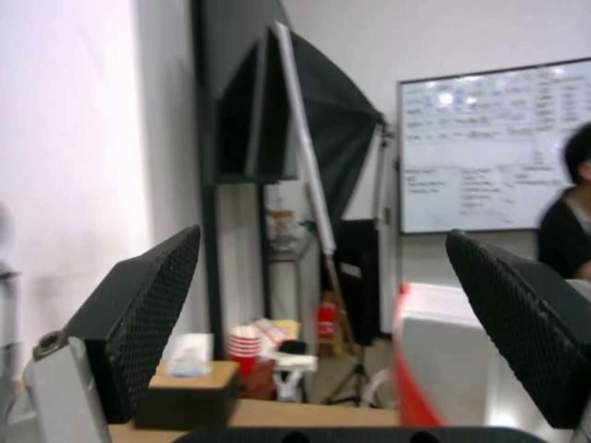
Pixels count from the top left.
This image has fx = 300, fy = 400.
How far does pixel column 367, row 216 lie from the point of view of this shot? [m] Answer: 2.640 m
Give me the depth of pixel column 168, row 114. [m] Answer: 0.821 m
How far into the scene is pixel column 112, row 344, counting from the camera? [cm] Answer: 7.4 cm
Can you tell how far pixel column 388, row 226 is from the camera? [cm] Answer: 253.3 cm
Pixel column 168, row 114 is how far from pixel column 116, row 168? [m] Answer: 0.174 m
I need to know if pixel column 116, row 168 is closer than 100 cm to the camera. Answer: Yes
